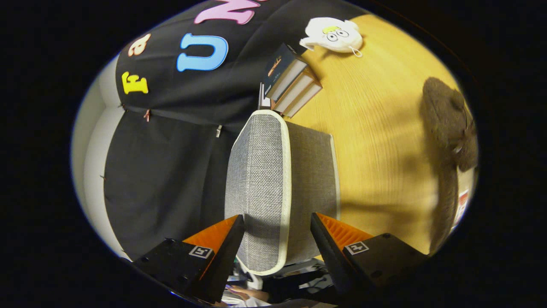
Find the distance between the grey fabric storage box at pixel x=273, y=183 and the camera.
15.5 centimeters.

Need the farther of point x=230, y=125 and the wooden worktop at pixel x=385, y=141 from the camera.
Point x=230, y=125.

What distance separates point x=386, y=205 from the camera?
15.6 centimeters.

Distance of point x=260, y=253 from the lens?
13.2 centimeters.

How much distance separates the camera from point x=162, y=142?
85.8 centimeters.

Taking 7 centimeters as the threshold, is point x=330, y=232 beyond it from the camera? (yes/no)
Yes.

